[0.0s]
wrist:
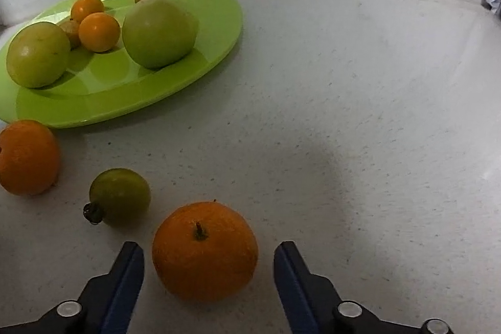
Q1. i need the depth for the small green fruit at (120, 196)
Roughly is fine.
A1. The range from the camera to the small green fruit at (120, 196) is 13 centimeters.

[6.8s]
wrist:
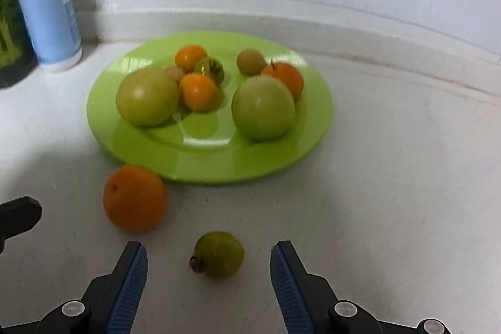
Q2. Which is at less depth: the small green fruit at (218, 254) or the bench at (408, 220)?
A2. Measured from the camera, the closer of the small green fruit at (218, 254) and the bench at (408, 220) is the small green fruit.

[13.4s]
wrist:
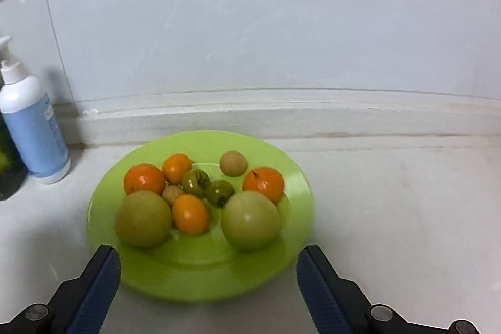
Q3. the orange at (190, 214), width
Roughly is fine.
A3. A grasp on the orange at (190, 214) requires a jaw opening of about 3 centimeters.

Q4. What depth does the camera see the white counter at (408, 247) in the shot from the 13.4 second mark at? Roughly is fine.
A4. The white counter at (408, 247) in the shot from the 13.4 second mark has a depth from the camera of 25 centimeters.

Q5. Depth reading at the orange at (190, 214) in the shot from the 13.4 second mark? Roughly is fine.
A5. Seen from the camera, the orange at (190, 214) in the shot from the 13.4 second mark lies at a depth of 27 centimeters.

